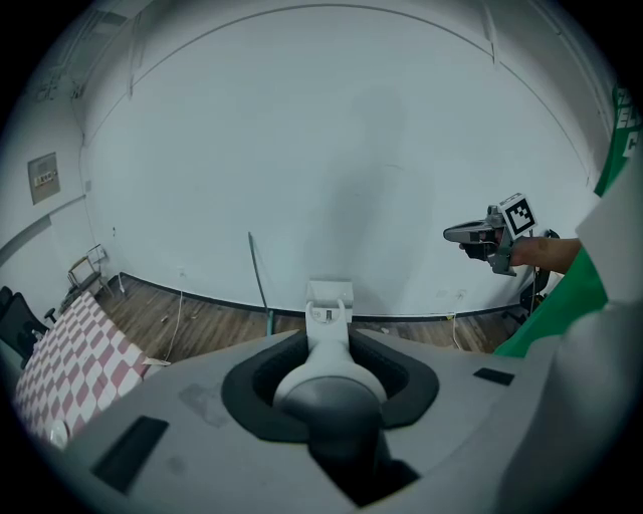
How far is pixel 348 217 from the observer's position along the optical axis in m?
0.794

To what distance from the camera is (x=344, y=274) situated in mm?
988

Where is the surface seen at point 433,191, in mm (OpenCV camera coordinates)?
(580, -347, 678)

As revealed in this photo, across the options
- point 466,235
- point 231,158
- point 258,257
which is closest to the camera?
point 466,235

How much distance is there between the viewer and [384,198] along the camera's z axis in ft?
2.387

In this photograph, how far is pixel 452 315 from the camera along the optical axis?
3.793 feet

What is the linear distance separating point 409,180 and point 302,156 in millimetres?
541

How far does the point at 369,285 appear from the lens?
1.025 meters

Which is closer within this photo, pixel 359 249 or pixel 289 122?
pixel 289 122

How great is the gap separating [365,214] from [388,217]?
0.130m

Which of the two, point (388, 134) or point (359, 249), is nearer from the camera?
point (388, 134)

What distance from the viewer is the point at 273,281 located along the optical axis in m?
1.056

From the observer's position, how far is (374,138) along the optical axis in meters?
0.584

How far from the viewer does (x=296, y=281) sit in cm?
104.1

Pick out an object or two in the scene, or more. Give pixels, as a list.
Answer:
- handle (470, 234)

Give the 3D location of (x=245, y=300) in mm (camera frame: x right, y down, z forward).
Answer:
(-679, 384, 1192)

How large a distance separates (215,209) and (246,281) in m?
0.563

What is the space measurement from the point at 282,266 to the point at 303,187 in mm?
519
